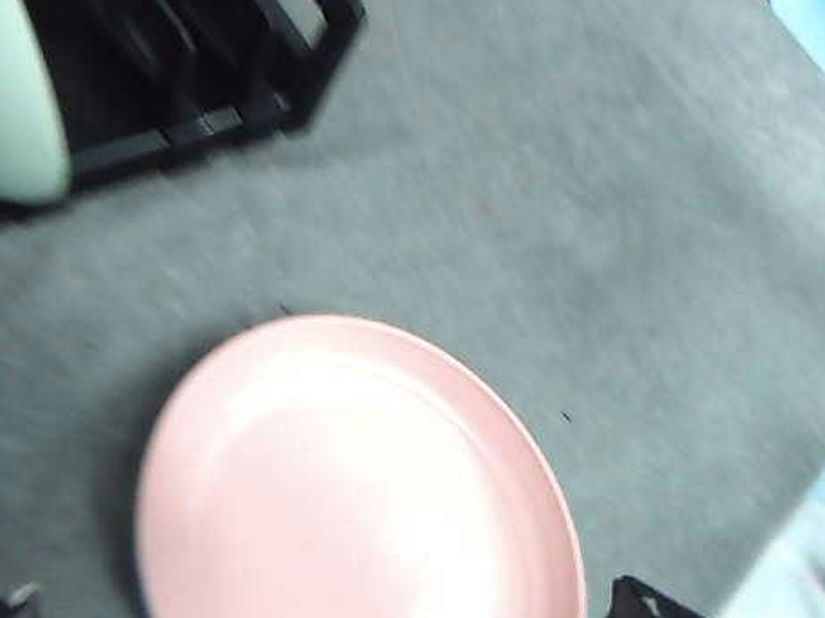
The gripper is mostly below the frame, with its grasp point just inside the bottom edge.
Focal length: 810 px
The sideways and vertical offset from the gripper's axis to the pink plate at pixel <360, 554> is 1.3 cm to the right and 11.4 cm down.
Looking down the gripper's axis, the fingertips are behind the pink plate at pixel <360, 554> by 20.9 cm.
